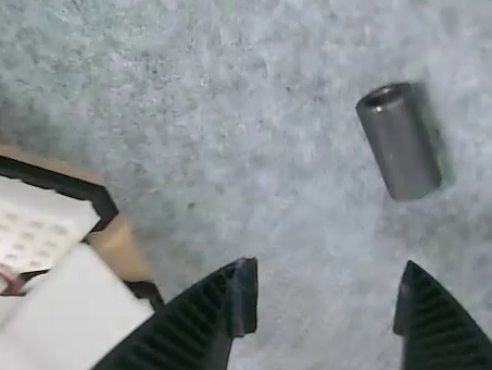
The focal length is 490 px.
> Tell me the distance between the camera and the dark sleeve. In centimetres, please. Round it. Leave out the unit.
15
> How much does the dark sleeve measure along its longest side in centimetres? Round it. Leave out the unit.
4
